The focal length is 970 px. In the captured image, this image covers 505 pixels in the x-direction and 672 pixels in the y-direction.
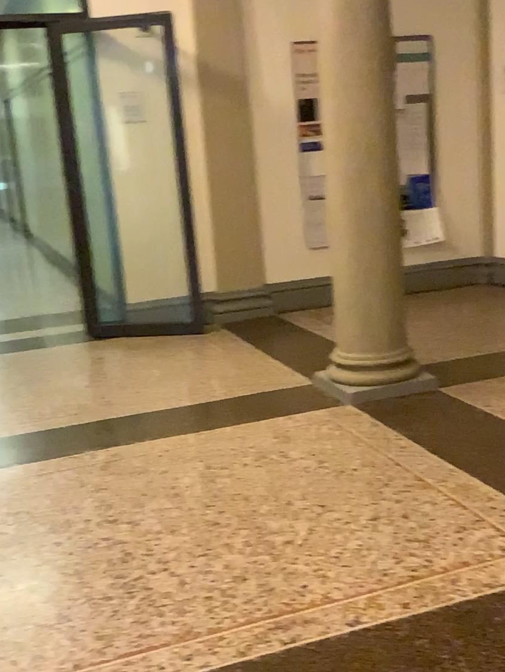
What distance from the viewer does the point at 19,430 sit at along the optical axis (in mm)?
4995

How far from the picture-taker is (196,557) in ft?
11.2

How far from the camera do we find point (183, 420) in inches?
195

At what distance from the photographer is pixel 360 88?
494 cm

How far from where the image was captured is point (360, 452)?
430 centimetres

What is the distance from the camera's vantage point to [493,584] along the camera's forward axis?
9.83 feet

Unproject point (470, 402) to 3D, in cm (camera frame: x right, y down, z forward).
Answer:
(112, 34, 491)

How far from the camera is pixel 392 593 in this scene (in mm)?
3012

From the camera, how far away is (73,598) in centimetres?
320

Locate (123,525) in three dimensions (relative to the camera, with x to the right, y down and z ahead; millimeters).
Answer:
(-497, 734, 3754)

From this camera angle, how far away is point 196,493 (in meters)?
4.00
